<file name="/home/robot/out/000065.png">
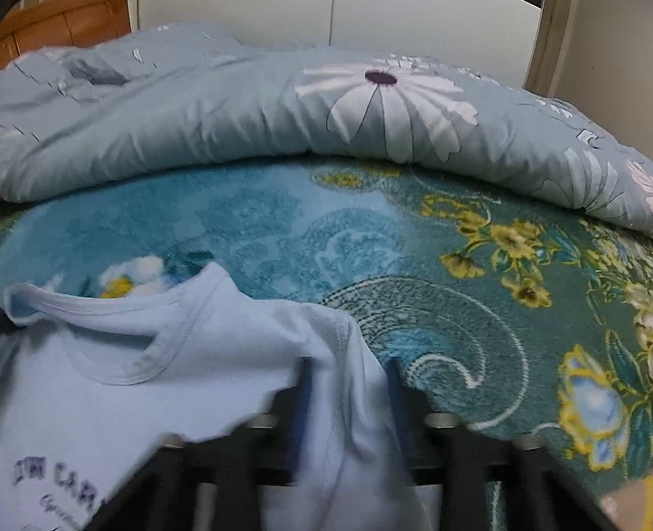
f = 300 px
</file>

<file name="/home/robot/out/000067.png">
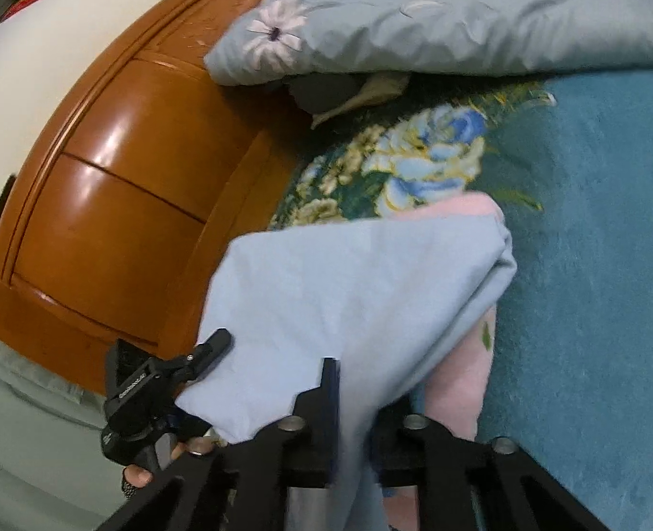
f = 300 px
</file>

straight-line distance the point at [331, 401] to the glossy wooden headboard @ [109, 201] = 55.9 centimeters
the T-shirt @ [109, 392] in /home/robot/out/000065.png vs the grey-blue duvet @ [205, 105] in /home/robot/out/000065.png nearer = the T-shirt
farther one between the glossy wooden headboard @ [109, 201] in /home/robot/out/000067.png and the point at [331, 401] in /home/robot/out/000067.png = the glossy wooden headboard @ [109, 201] in /home/robot/out/000067.png
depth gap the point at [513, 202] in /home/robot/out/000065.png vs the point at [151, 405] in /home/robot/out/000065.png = 13.7 centimeters
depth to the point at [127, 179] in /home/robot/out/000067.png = 44.7 centimeters
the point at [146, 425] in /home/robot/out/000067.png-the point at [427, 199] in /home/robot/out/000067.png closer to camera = the point at [146, 425] in /home/robot/out/000067.png
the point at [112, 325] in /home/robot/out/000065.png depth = 13.1 centimeters
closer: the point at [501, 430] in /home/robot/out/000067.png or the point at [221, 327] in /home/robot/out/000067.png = the point at [501, 430] in /home/robot/out/000067.png
